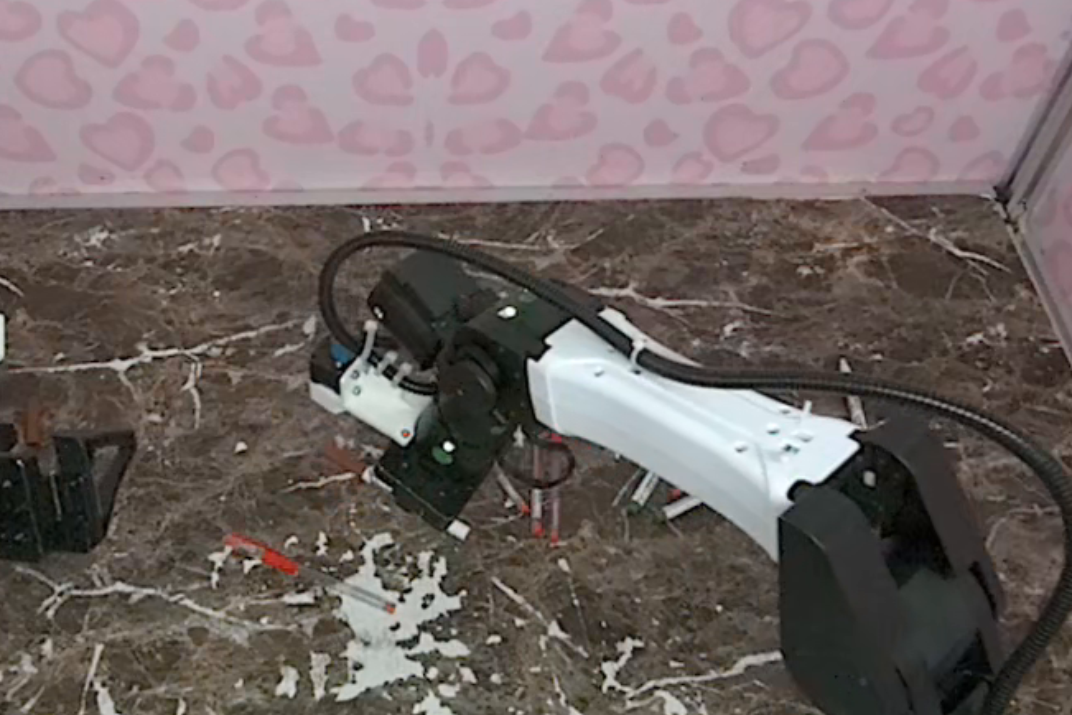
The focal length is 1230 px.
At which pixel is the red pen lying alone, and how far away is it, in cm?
(237, 541), 98.7 cm
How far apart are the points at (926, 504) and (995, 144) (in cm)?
79.5
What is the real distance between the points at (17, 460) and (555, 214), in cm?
69.0
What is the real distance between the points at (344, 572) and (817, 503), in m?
0.486
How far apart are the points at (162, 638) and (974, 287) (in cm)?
80.6
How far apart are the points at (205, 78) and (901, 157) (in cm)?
70.1
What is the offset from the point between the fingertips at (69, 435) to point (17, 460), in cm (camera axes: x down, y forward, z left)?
0.1, -11.2, 0.1
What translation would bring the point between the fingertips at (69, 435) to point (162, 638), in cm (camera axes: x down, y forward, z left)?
17.2, 16.0, -3.1
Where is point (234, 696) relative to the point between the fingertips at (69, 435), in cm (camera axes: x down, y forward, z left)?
20.6, 13.0, -9.0
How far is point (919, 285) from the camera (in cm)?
116.2
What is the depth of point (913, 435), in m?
0.575
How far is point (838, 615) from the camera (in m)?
0.546
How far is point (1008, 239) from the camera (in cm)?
120.4
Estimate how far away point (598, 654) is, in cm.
92.9
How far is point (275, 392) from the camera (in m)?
1.085
